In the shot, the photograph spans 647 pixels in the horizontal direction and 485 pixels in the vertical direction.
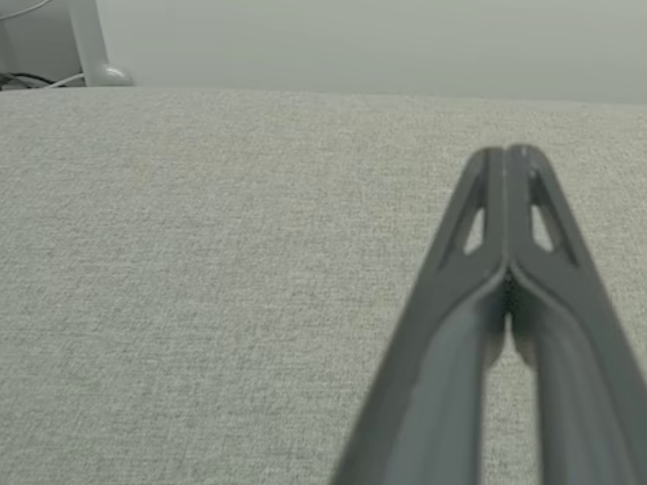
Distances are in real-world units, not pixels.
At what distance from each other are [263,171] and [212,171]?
0.027 meters

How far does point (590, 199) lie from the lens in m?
0.336

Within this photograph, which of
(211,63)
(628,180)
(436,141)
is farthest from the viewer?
(211,63)

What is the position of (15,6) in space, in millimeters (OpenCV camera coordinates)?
(-665, -518, 1543)

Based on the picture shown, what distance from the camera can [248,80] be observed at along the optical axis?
737 mm

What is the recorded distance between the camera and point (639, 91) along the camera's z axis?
662mm

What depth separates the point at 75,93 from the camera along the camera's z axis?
49.3cm

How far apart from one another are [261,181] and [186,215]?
0.137 feet

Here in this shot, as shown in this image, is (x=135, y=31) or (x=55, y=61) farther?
(x=55, y=61)

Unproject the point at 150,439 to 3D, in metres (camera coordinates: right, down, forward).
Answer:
(-0.058, 0.067, 0.262)

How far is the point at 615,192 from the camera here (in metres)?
0.342

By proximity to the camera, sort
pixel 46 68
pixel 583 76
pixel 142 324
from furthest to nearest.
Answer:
pixel 46 68 → pixel 583 76 → pixel 142 324

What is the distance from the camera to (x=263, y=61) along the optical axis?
0.718m

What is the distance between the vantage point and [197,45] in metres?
0.719

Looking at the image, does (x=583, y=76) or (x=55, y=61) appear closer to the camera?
(x=583, y=76)

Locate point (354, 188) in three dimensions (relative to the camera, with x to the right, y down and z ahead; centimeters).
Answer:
(1.6, -2.9, 35.9)

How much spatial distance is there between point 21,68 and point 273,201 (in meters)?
1.125

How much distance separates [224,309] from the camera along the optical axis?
303 millimetres

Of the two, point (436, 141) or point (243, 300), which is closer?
point (243, 300)

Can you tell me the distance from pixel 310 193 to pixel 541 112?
0.587ft

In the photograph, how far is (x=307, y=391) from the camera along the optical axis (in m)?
0.268

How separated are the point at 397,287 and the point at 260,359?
0.064 m

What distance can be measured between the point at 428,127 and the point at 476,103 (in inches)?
2.19
